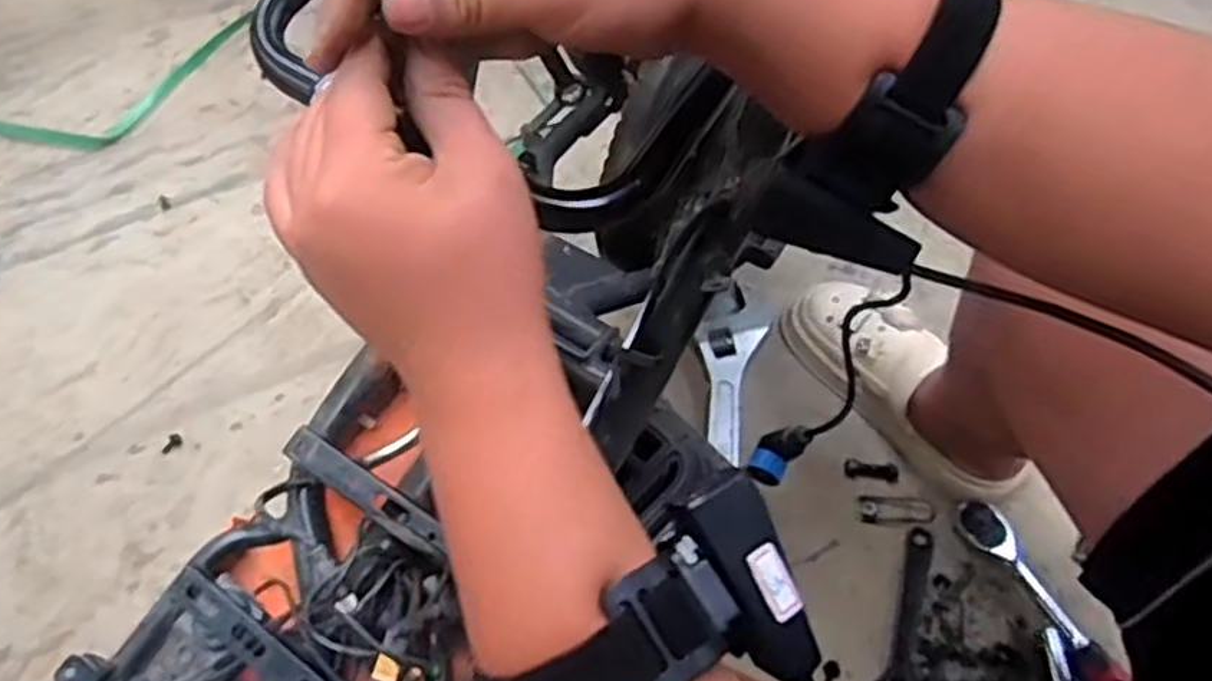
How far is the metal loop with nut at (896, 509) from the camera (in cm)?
90.3
